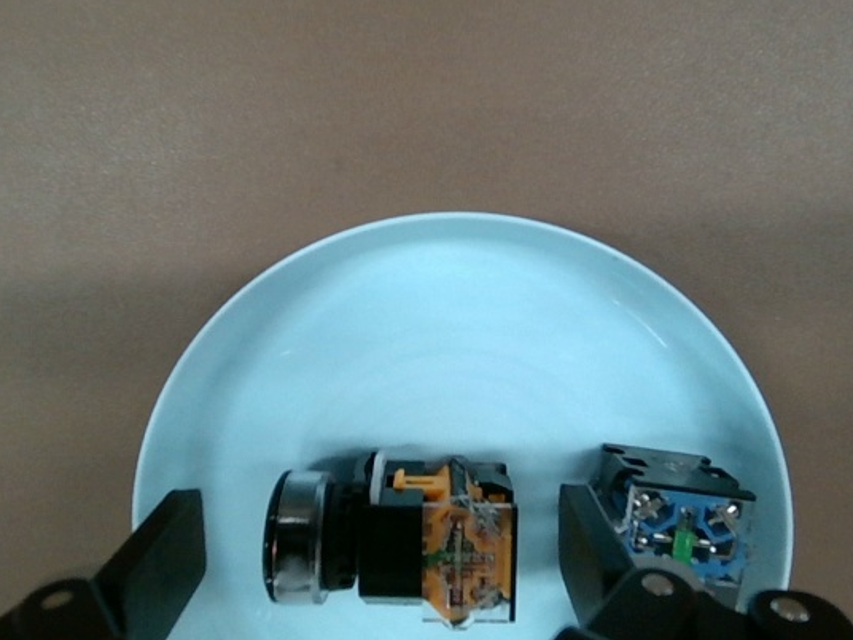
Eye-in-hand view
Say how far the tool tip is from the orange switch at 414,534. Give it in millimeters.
Looks like 12 millimeters.

